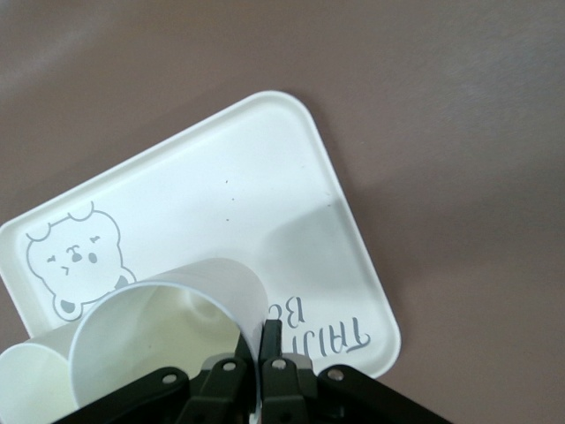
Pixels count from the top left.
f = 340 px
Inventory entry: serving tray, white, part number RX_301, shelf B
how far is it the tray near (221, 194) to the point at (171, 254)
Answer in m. About 0.068 meters apart.
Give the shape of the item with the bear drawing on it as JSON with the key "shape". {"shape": "rectangle with rounded corners"}
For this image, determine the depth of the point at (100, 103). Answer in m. It's about 0.281 meters away.
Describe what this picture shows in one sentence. A black gripper is at a white cup, with another white cup beside it, over a white tray with a cartoon bear and lettering on a brown surface.
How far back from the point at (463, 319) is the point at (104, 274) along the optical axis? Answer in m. About 0.057 meters further away.
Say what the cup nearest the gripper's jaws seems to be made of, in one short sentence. It seems to be made of white paper or plastic.
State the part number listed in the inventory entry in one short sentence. The part number is RX_301.
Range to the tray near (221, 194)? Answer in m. Roughly 0.267 meters from the viewpoint.
